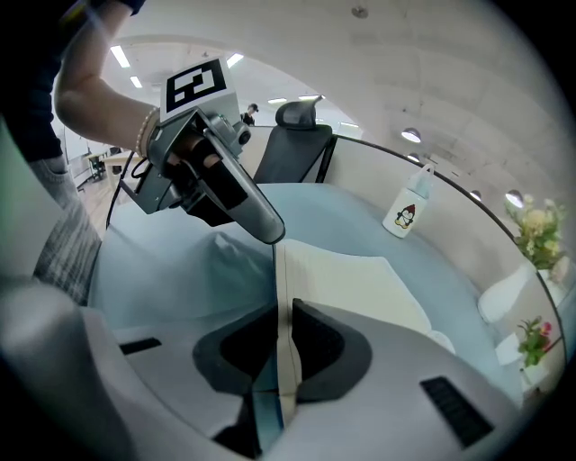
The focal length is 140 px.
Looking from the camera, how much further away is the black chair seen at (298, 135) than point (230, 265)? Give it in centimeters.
~44.2 cm.
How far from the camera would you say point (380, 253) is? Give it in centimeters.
~23.9 cm.
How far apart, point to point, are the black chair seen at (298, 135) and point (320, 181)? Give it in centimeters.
~26.8 cm.
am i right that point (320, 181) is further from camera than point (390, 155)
Yes.
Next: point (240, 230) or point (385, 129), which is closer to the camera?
Point (240, 230).
